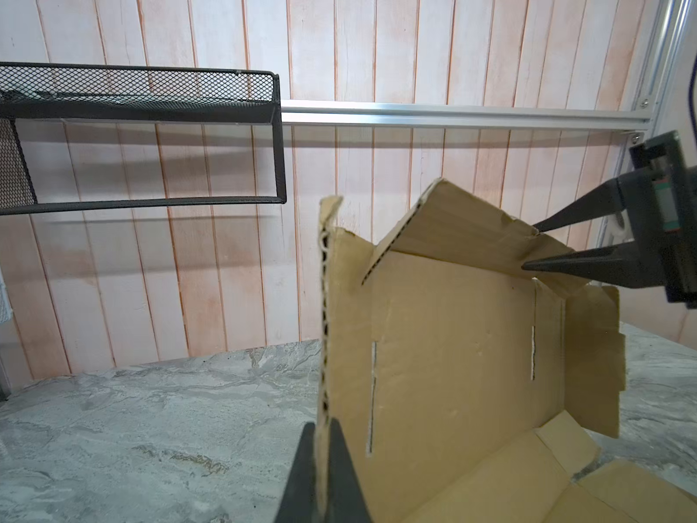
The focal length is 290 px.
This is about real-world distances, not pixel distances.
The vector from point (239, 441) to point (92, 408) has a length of 9.0 inches.
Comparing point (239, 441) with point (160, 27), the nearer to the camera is point (239, 441).
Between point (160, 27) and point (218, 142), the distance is 6.1 inches.
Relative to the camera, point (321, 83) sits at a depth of 19.1 inches.
